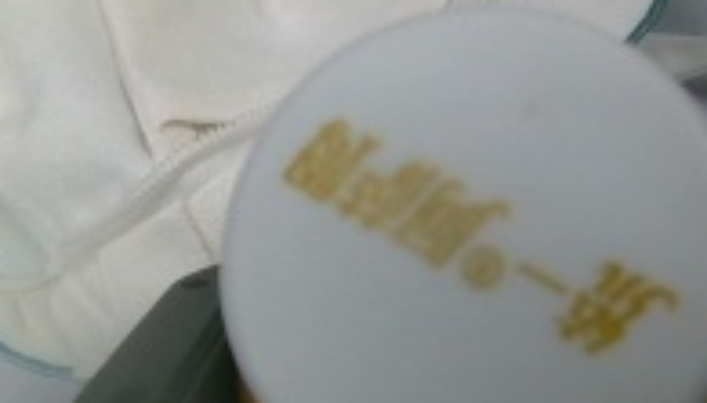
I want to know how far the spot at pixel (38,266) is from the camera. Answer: 18.2 cm
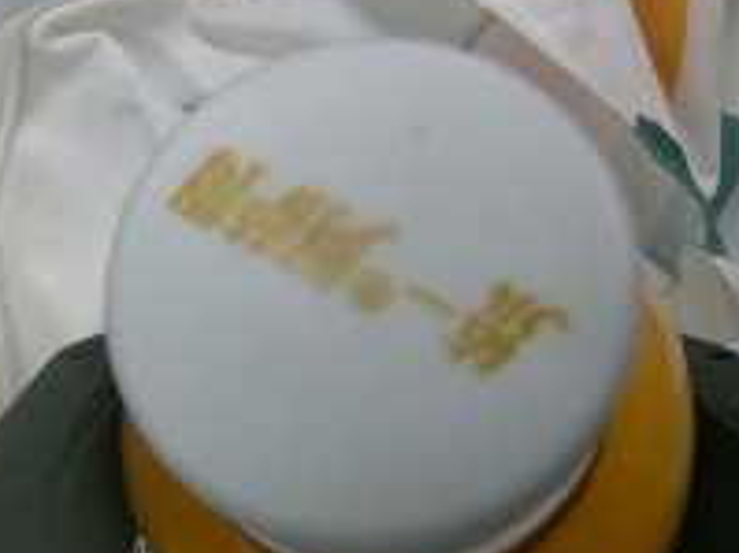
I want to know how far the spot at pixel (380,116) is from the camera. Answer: 6.2 cm
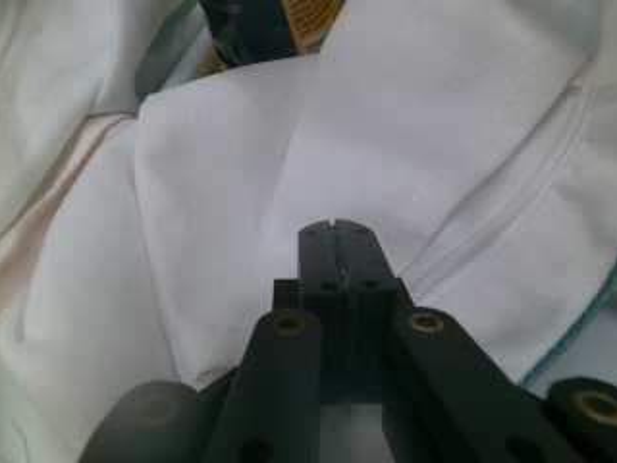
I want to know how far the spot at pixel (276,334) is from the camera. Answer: 6.8 cm
